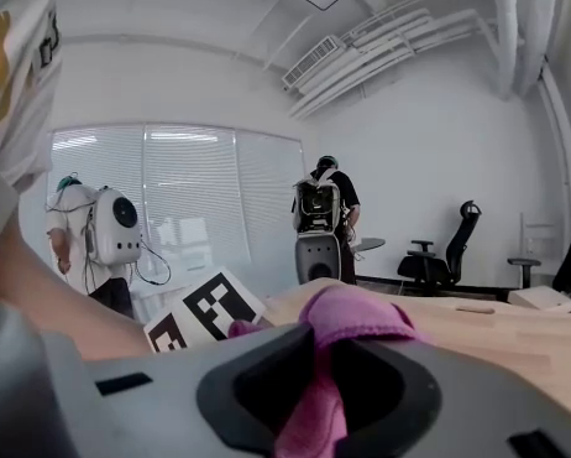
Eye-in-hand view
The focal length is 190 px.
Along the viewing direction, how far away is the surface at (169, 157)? 6.8 ft
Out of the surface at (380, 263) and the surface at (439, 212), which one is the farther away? The surface at (380, 263)
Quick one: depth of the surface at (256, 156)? 8.5 ft
